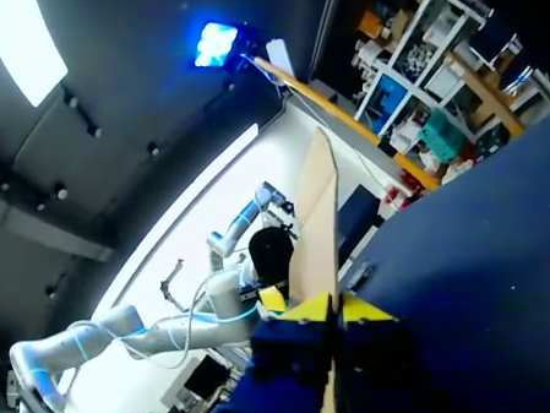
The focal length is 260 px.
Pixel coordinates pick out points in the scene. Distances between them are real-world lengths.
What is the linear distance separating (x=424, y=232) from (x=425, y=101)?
2553 mm

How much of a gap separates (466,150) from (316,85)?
2620mm

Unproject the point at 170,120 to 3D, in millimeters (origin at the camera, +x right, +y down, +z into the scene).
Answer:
(-1395, -1063, 3011)

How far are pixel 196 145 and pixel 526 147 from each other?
3704mm

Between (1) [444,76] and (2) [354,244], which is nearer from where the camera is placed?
(2) [354,244]

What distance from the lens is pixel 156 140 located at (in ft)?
10.05

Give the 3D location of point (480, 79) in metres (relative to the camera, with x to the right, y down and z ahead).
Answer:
(1.691, -1.105, 1.454)

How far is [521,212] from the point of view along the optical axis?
17.8cm

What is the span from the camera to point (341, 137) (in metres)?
3.55

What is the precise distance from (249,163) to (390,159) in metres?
2.05

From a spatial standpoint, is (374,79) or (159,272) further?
(159,272)

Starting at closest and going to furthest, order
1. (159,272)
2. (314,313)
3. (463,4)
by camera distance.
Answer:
(314,313) → (463,4) → (159,272)

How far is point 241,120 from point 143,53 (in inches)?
75.47

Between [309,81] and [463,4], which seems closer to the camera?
[463,4]

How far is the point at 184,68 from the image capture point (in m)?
2.49

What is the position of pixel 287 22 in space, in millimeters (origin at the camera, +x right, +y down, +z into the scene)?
(27, -2246, 2581)

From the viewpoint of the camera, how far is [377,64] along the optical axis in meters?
2.34

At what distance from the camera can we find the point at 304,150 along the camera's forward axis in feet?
12.08

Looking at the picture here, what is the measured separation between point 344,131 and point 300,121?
722 millimetres

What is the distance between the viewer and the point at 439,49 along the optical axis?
5.451ft

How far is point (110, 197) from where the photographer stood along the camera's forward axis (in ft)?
9.78

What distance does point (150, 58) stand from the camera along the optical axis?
2064 mm

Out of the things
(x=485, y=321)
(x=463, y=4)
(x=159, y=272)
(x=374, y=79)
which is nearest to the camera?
(x=485, y=321)
